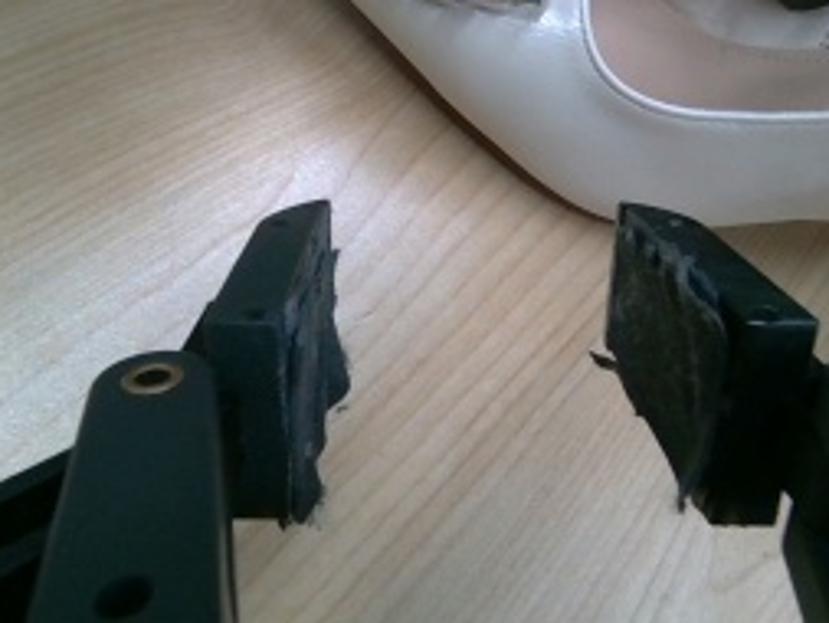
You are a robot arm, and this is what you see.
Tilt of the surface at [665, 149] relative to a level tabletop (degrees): 71
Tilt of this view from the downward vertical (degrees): 24
